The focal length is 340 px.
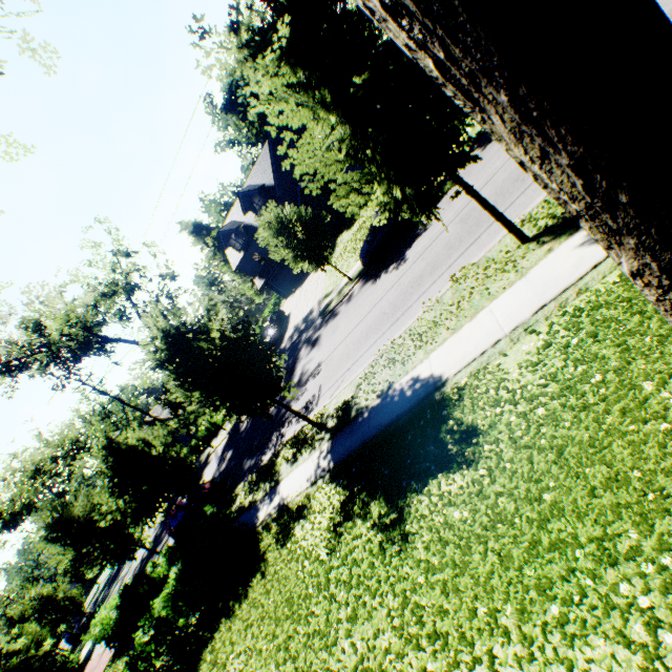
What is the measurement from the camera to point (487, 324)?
269 inches

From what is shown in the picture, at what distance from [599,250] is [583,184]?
17.6 ft

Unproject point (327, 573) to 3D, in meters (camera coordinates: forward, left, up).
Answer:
(6.39, 0.17, -4.52)

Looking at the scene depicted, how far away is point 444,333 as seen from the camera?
802 cm

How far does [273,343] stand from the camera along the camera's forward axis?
30.0 meters

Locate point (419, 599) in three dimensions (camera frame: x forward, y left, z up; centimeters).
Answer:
(435, -108, -340)

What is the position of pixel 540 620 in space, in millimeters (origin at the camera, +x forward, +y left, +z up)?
(3066, -1864, -2592)

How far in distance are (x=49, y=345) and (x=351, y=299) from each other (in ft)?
85.1

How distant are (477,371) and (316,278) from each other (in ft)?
82.7

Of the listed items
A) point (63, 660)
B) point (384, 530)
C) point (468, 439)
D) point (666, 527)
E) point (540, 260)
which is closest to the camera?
point (666, 527)

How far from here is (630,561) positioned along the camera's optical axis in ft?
9.29

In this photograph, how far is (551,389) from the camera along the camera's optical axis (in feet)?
15.3

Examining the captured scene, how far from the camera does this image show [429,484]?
18.4 feet

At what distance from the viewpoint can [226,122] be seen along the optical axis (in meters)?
66.4

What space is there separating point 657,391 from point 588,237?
3386mm

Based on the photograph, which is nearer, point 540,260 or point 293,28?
point 293,28

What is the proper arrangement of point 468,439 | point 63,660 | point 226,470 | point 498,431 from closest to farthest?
point 498,431 < point 468,439 < point 226,470 < point 63,660

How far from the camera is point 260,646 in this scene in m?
6.70

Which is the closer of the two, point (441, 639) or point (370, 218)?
point (441, 639)

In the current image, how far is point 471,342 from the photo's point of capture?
694 centimetres

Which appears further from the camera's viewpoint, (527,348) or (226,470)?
(226,470)

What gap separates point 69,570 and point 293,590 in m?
60.3

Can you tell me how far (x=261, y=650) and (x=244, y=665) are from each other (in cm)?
70
